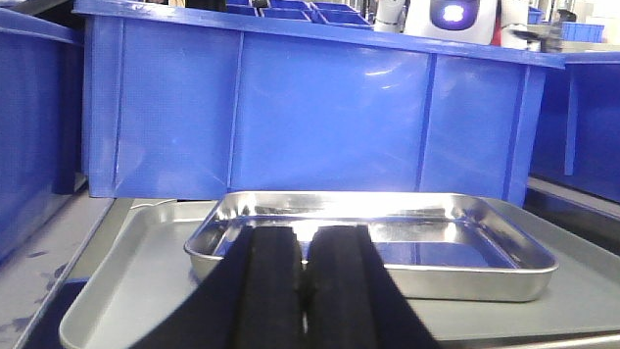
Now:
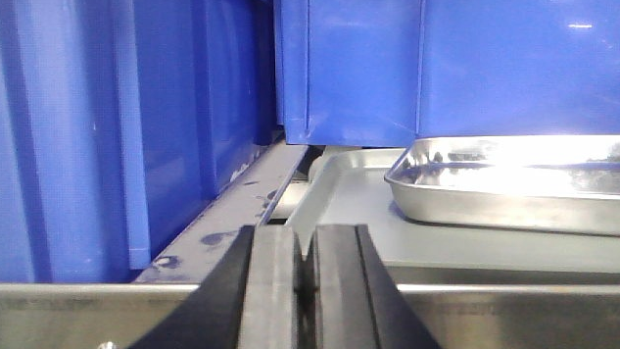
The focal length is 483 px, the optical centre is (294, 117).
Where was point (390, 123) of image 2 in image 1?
[202, 176]
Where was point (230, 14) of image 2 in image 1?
[27, 62]
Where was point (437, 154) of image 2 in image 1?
[245, 207]
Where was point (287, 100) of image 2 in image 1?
[94, 150]
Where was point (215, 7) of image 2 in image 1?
[7, 59]
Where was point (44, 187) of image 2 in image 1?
out of view
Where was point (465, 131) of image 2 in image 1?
[272, 185]
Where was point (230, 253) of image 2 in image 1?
on the gripper
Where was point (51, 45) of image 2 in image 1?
out of view
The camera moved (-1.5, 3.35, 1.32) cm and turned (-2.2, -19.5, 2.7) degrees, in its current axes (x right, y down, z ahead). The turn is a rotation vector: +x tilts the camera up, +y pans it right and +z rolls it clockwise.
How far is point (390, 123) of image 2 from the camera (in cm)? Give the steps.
In image 1: (202, 176)
Lens distortion: small
Corrected for the turn = (202, 176) rotated by (2.2, 19.5, -2.7) degrees = (370, 157)
Parallax in y = 157 − 123 = 34 px
Pixels from centre = 157 − 117 = 40 px
Depth = (focal length × move down − pixels from centre × move ahead) / parallax = (483 × 3.35 − 40 × 1.32) / 34 = (1618.05 − 52.8) / 34 = 1565.25 / 34 = 46.0 cm
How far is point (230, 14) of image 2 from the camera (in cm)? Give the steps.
In image 1: (27, 62)
Lens distortion: small
Corrected for the turn = (27, 62) rotated by (2.2, 19.5, -2.7) degrees = (211, 58)
Parallax in y = 58 − 14 = 44 px
Pixels from centre = 58 − 117 = -59 px
Depth = (focal length × move down − pixels from centre × move ahead) / parallax = (483 × 3.35 − (-59) × 1.32) / 44 = (1618.05 − (-77.88)) / 44 = 1695.93 / 44 = 38.5 cm
